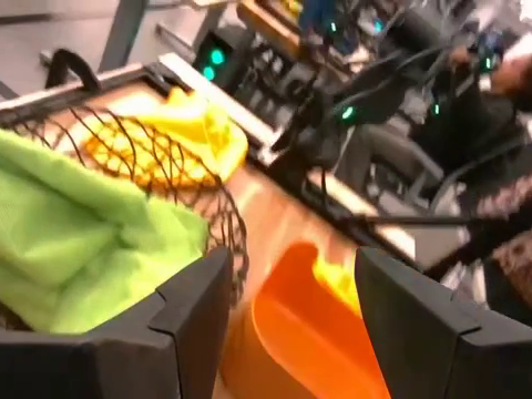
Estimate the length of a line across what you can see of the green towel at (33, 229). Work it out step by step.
Real span ≈ 14.2 cm
Opposite edges: (3, 301), (64, 157)
Span in pixels = √((64 - 3)² + (301 - 157)²) = 156 px
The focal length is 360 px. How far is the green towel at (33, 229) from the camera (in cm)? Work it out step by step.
Depth = focal length · real span / span in pixels = 360 · 14.2 / 156 = 32.8 cm
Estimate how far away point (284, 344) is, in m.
0.489
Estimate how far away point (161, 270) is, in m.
0.344
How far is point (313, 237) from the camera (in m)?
0.694
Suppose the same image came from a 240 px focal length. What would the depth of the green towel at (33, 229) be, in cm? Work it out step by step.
Depth = focal length · real span / span in pixels = 240 · 14.2 / 156 = 21.8 cm
